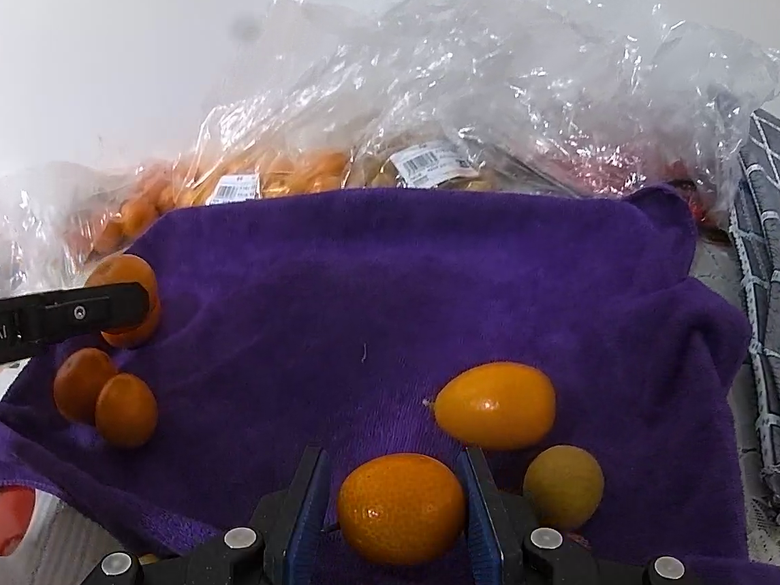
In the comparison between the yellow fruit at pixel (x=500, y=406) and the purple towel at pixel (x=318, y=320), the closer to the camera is the yellow fruit.
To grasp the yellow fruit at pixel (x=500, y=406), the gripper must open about 0.029 m.
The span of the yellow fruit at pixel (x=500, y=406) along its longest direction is 0.042 m.
